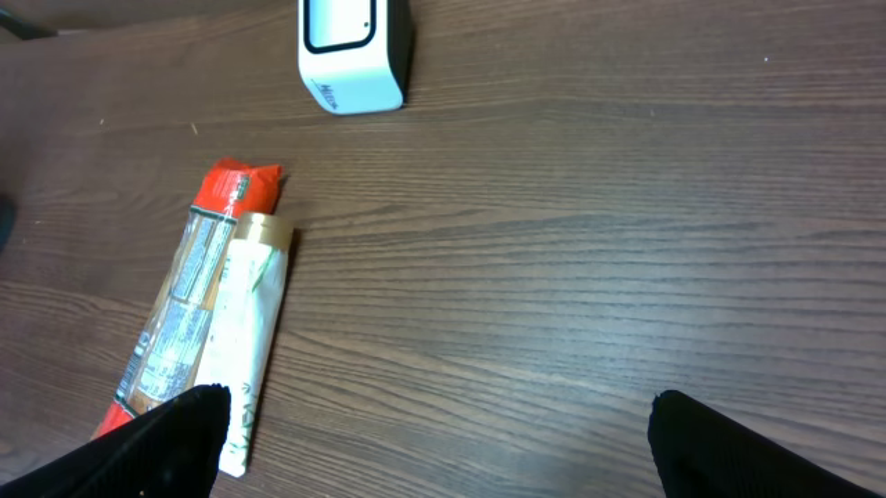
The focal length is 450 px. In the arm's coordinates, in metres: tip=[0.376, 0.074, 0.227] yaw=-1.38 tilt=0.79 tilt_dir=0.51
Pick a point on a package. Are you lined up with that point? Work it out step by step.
Package: at (254, 274)
Where the gripper would land if lowered straight down: (544, 400)
Offset right in the image ~ -0.228 m
Offset up in the image ~ 0.097 m
Image right, in the arm's axes = (cos(yaw), sin(yaw)) = (cos(-1.38), sin(-1.38)) = (0.190, -0.982)
Image up, in the arm's axes = (-sin(yaw), cos(yaw)) = (0.982, 0.190)
Move = offset right * image right + offset up * image up = -0.228 * (0.190, -0.982) + 0.097 * (0.982, 0.190) = (0.052, 0.242) m
Goal = tip + move = (0.376, 0.074) + (0.052, 0.242) = (0.428, 0.316) m
Distance to move = sqrt(0.052**2 + 0.242**2) = 0.248 m
Lined up (within 0.02 m)? 0.248 >= 0.02, so no
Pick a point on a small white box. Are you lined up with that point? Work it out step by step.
Small white box: at (355, 32)
Where the gripper would land if lowered straight down: (544, 400)
Offset right in the image ~ -0.133 m
Offset up in the image ~ 0.297 m
Image right, in the arm's axes = (cos(yaw), sin(yaw)) = (cos(-1.38), sin(-1.38)) = (0.190, -0.982)
Image up, in the arm's axes = (-sin(yaw), cos(yaw)) = (0.982, 0.190)
Move = offset right * image right + offset up * image up = -0.133 * (0.190, -0.982) + 0.297 * (0.982, 0.190) = (0.266, 0.187) m
Goal = tip + move = (0.376, 0.074) + (0.266, 0.187) = (0.642, 0.261) m
Distance to move = sqrt(0.266**2 + 0.187**2) = 0.325 m
Lined up (within 0.02 m)? 0.325 >= 0.02, so no
